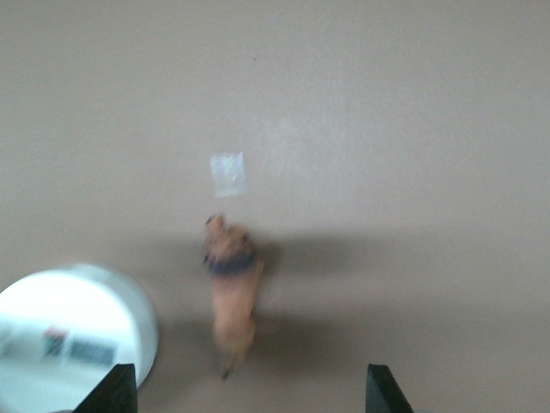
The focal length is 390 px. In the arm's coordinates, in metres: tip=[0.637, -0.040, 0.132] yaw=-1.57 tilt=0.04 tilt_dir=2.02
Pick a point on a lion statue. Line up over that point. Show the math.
Lion statue: at (231, 287)
Where the gripper would land: (271, 287)
Offset right in the picture ≈ -0.021 m
Offset up in the picture ≈ 0.016 m
Picture right, in the arm's axes = (cos(yaw), sin(yaw)) = (cos(-1.57), sin(-1.57)) = (0.001, -1.000)
Picture up, in the arm's axes = (-sin(yaw), cos(yaw)) = (1.000, 0.001)
Move = offset right × picture right + offset up × picture up = -0.021 × (0.001, -1.000) + 0.016 × (1.000, 0.001) = (0.016, 0.021) m
Target = tip + move = (0.637, -0.040) + (0.016, 0.021) = (0.653, -0.019) m
Distance to move = √(0.016² + 0.021²) = 0.026 m
Lined up to begin with (within 0.02 m)? 0.026 ≥ 0.02, so no
